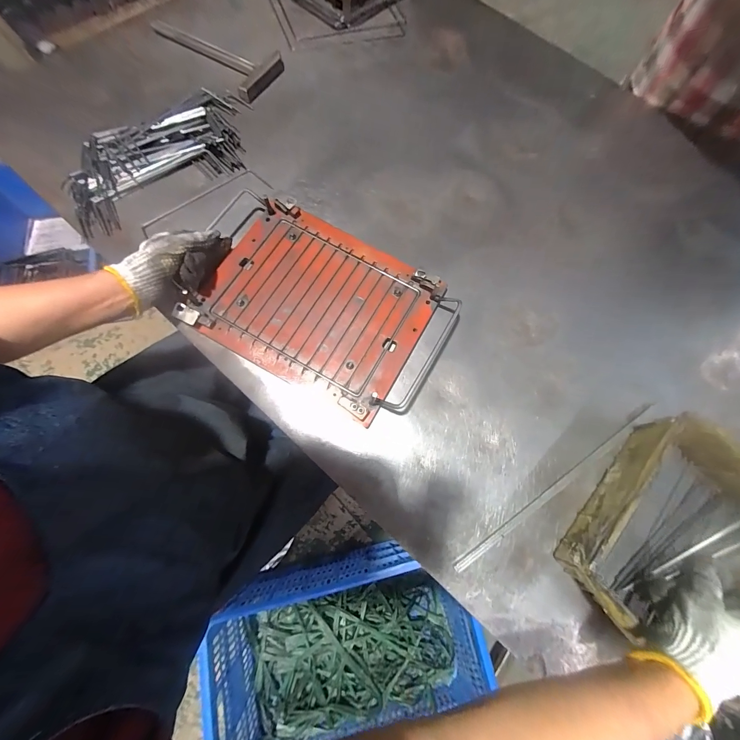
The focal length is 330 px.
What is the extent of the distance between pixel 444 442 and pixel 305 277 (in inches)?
12.11

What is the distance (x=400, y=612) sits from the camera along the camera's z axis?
0.937 m

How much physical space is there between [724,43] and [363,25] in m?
0.647

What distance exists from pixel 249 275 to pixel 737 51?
0.888 m

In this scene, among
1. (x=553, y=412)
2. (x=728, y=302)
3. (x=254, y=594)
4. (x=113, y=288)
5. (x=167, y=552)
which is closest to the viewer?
(x=167, y=552)

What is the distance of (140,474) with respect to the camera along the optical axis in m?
0.280

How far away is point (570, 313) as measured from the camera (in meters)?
0.504

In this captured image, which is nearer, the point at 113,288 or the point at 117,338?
the point at 113,288

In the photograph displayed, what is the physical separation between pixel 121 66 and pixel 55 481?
0.796 metres

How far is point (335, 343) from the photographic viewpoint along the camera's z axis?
0.461 metres

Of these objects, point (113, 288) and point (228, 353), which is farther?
point (228, 353)

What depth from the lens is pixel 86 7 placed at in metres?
1.440

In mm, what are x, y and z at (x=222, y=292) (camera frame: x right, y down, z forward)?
(-213, -112, 479)

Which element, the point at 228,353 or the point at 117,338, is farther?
the point at 117,338

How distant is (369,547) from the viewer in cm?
101.0

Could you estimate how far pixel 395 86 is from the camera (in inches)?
25.64

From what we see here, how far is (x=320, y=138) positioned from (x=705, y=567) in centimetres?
78.5

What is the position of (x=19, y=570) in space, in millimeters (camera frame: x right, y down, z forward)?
(-178, 102, 169)

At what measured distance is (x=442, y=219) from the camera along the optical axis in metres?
0.551

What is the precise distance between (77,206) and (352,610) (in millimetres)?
1078

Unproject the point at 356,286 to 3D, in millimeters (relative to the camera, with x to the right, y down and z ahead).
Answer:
(-20, -123, 490)

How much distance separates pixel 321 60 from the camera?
655 mm

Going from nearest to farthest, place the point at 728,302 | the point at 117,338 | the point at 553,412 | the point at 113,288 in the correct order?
the point at 113,288
the point at 553,412
the point at 728,302
the point at 117,338
